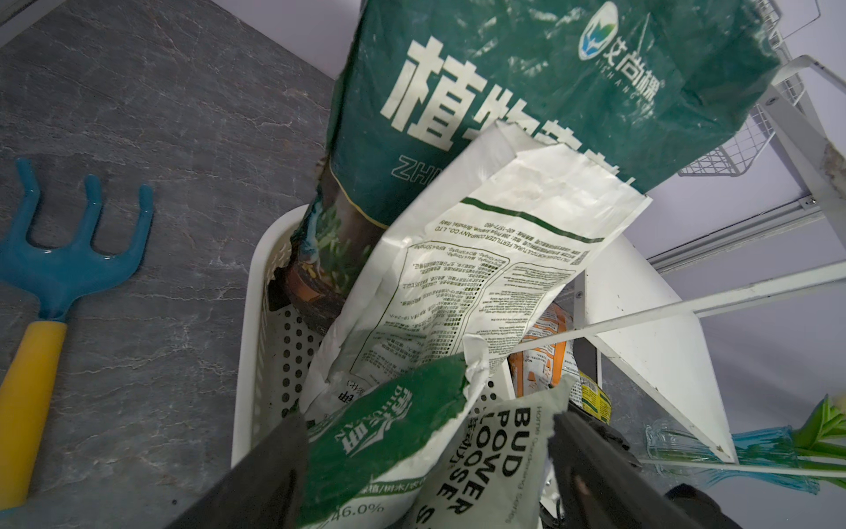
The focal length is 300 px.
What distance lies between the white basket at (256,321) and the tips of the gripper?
0.160 m
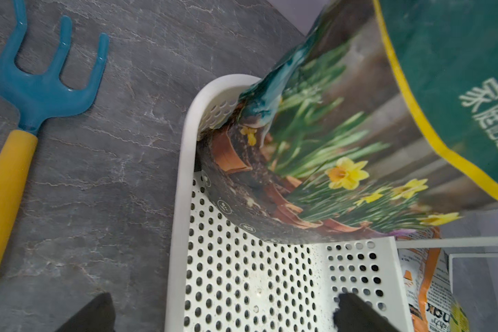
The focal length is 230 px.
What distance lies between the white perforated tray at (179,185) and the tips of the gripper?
0.074 m
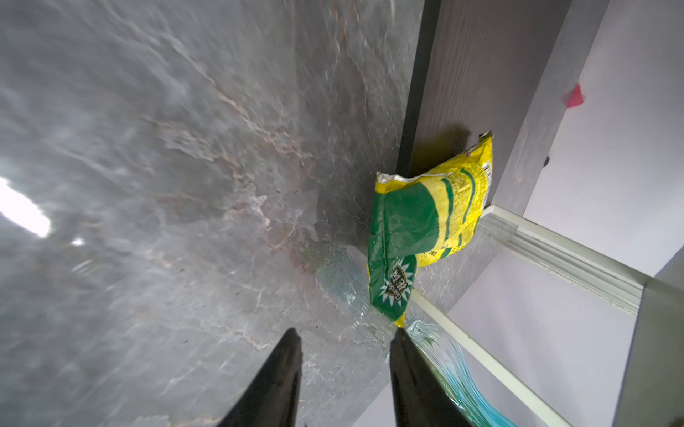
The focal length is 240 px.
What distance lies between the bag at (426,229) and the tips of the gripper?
0.083 m
